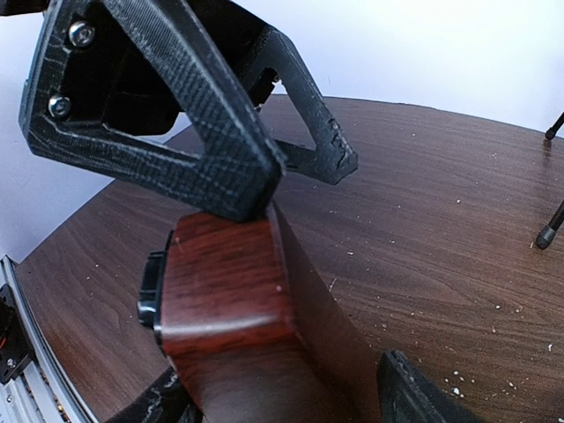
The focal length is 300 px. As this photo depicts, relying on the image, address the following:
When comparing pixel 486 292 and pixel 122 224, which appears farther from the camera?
pixel 122 224

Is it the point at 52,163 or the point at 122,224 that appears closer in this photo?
the point at 122,224

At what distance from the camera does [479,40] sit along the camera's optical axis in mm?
409

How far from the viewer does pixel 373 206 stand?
35.1 centimetres

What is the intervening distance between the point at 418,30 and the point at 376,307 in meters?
0.513

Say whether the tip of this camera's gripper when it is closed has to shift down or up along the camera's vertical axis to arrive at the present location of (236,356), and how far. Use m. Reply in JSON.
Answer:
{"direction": "up", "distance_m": 0.028}

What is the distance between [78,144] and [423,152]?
1.487 feet

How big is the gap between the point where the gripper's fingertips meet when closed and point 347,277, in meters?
0.199

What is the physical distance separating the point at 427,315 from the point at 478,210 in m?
0.164

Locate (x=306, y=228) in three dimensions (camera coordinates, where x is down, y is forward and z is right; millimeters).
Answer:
(22, 342, 23)

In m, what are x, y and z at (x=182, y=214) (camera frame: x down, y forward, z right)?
(0.007, 0.403, -0.145)

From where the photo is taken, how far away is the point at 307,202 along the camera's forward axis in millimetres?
378

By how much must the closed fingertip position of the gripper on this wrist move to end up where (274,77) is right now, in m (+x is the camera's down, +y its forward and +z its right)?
(-0.117, 0.039, -0.007)

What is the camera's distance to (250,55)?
0.127m

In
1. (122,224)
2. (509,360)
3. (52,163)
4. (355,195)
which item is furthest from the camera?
(52,163)

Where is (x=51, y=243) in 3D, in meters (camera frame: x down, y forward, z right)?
(0.061, 0.413, -0.413)

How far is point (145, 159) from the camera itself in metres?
0.063

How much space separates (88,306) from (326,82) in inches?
25.22

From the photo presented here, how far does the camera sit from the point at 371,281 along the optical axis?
27.2 centimetres

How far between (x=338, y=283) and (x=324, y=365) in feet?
0.750

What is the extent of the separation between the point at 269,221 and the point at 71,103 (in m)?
0.064

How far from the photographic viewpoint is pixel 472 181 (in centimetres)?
35.1

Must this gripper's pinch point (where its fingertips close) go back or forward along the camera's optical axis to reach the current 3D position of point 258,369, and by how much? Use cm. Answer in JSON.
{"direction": "back", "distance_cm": 4.0}

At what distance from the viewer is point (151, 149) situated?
0.065 m

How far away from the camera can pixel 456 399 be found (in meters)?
0.169

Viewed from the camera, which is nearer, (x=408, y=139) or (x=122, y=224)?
(x=122, y=224)

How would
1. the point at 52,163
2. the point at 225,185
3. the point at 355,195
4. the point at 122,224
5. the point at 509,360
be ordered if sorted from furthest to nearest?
1. the point at 52,163
2. the point at 122,224
3. the point at 355,195
4. the point at 509,360
5. the point at 225,185
